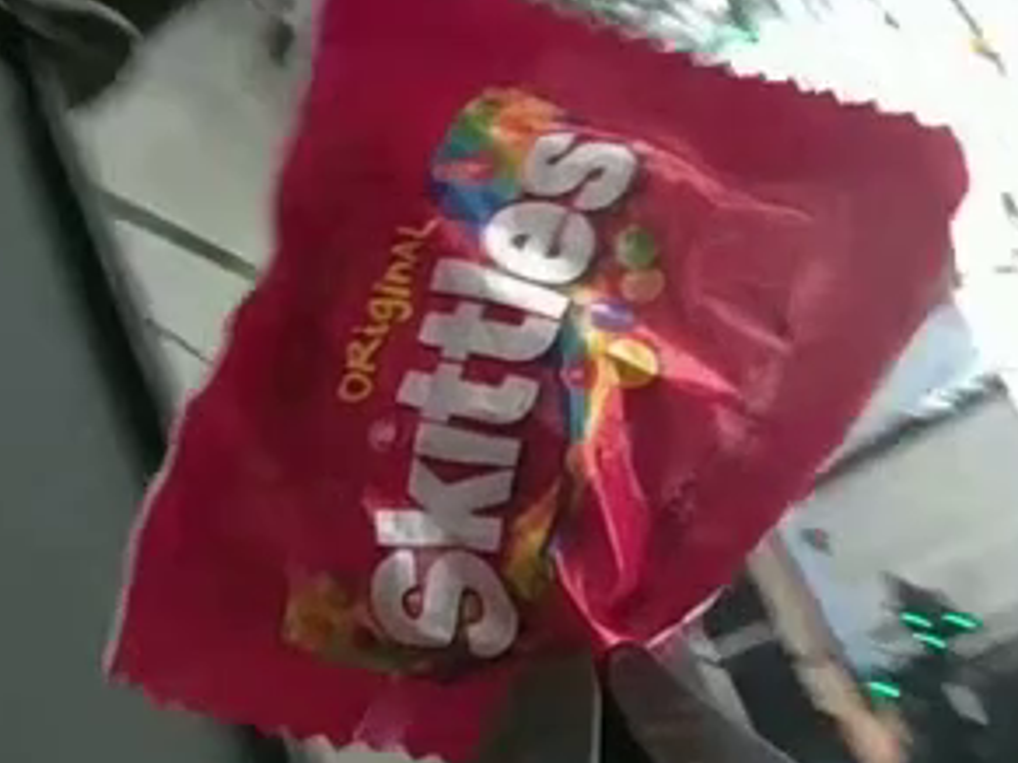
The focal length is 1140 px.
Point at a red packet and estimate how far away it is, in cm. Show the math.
Position in the image: (564, 617)
Edge pixels: (429, 756), (660, 47)
Span in the image = sqrt((660 - 429)^2 + (756 - 47)^2) = 746 px
True span ≈ 8.0 cm
Distance from the camera = focal length * true span / span in the image = 1140 * 8.0 / 746 = 12.2 cm
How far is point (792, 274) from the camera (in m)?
0.118
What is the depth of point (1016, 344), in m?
3.182
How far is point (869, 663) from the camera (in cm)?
293.8
